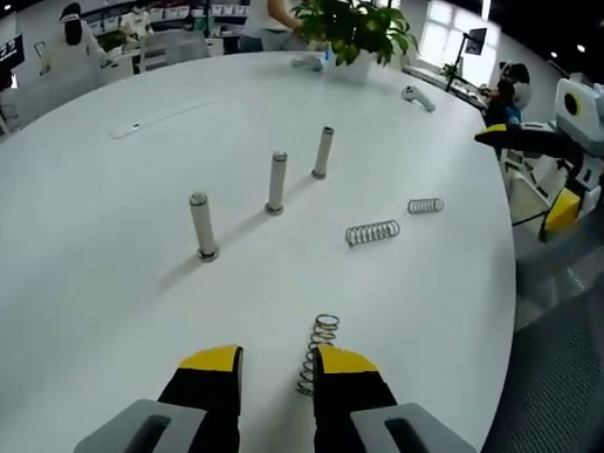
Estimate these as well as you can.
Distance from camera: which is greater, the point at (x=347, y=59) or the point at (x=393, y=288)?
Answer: point at (x=347, y=59)
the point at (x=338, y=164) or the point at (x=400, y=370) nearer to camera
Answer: point at (x=400, y=370)
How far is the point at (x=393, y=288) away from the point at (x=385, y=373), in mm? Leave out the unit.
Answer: 70
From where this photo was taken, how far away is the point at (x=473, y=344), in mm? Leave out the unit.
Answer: 154
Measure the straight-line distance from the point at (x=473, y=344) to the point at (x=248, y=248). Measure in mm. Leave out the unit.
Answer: 208
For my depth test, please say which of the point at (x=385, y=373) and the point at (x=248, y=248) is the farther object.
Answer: point at (x=248, y=248)
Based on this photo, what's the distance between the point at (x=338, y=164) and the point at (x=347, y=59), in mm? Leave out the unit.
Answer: 537
